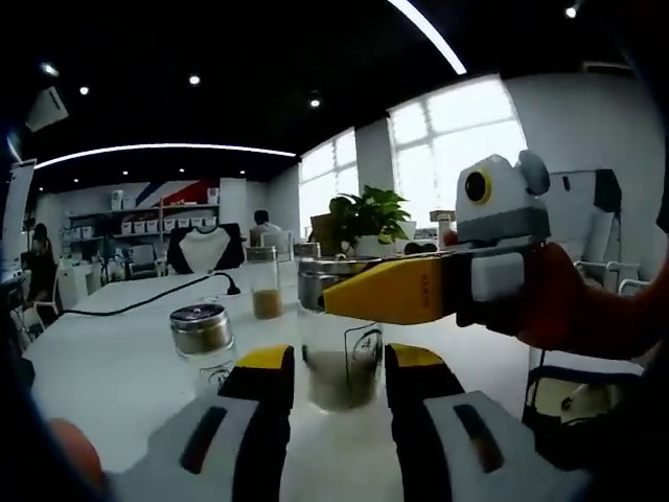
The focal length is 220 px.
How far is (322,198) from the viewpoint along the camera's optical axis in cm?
389.2

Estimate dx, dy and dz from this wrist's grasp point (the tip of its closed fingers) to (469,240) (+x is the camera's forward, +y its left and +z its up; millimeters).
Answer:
(32, -106, 59)

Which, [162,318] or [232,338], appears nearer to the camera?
[232,338]

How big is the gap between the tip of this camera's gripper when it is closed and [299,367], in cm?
11.4

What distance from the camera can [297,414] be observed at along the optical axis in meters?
0.131

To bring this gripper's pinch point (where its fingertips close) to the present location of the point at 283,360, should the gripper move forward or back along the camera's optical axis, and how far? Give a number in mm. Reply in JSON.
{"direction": "back", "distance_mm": 34}

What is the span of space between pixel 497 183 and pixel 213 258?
122.6 cm

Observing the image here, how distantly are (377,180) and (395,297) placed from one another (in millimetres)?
2975

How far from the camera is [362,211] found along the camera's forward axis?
3.222 feet

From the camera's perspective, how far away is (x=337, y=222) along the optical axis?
105.3 cm

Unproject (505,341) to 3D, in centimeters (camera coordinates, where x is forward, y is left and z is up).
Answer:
(19.1, -19.4, -10.8)

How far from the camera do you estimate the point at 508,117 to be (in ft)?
4.826

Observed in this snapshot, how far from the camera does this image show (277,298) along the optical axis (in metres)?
0.358

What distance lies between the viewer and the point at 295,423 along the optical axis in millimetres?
121

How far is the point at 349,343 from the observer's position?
0.094 meters

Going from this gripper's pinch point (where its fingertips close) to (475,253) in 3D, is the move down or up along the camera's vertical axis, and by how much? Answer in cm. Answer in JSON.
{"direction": "up", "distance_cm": 4.9}

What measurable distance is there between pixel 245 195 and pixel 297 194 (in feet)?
4.987

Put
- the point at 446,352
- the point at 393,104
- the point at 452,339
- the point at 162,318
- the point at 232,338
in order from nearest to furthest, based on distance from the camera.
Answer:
the point at 232,338
the point at 446,352
the point at 452,339
the point at 162,318
the point at 393,104

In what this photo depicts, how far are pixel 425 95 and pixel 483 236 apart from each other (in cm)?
295.6

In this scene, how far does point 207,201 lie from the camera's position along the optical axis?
4175mm

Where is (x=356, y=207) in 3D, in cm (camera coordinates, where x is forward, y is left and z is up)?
(99.2, -6.9, 19.6)

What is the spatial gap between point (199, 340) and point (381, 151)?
120.96 inches

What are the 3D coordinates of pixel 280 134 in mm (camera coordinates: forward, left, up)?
(3633, 1157, 2191)

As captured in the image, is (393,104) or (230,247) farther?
(393,104)

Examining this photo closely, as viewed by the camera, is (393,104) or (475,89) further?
(393,104)

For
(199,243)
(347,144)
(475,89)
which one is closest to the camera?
(199,243)

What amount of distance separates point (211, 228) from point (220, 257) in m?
0.191
